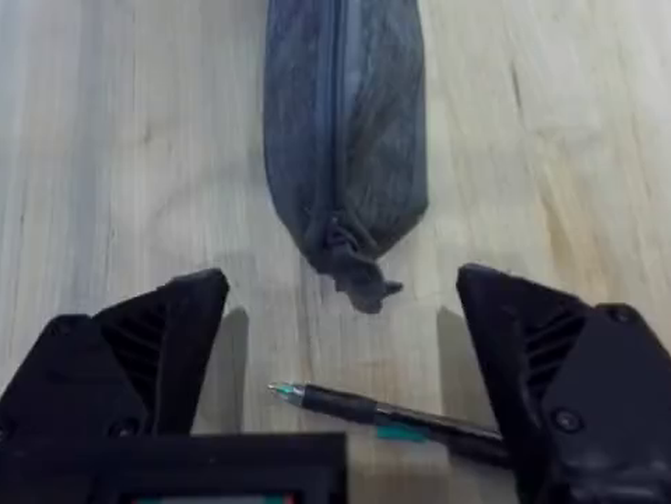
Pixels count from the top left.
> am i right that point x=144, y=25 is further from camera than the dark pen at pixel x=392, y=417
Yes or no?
yes
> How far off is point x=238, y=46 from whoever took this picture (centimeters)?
29.6 cm.
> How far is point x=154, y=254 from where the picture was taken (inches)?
10.3 in.
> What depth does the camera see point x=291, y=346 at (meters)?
That's 0.252 m.
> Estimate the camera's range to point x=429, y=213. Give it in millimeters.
Roughly 273 mm.
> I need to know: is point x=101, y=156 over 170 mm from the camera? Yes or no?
yes
